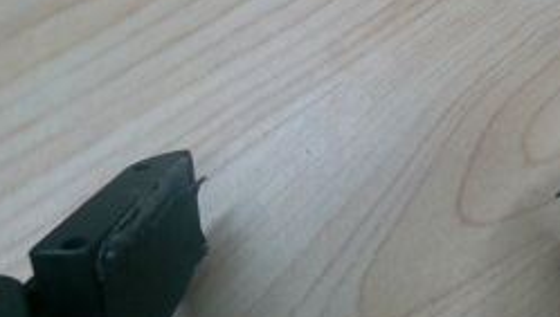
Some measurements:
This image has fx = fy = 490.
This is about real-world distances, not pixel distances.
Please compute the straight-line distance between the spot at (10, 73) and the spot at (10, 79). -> 0.2 cm
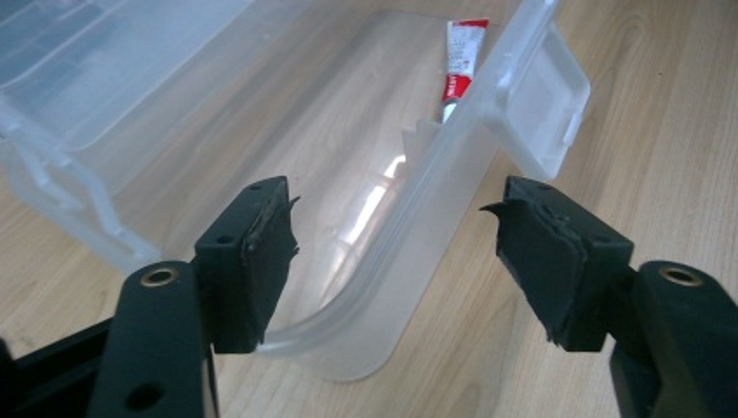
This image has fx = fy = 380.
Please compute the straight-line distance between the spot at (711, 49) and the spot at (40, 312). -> 49.3 cm
